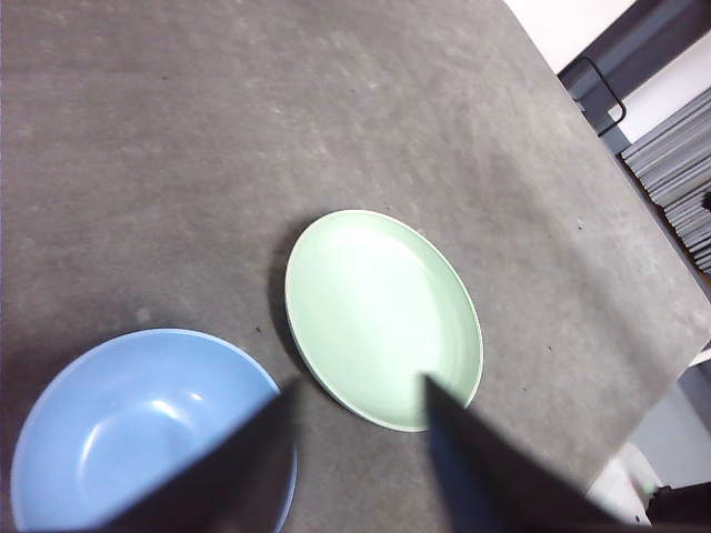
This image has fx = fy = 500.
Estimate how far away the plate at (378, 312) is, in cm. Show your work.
Real size ≈ 16.4 cm
Edges: (320, 217), (419, 383)
Size in pixels = √((419 - 320)² + (383 - 217)²) = 193 px
Depth = focal length × real size / size in pixels = 500 × 16.4 / 193 = 42.5 cm
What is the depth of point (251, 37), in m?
0.54
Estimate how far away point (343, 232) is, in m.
0.45
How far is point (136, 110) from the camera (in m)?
0.41
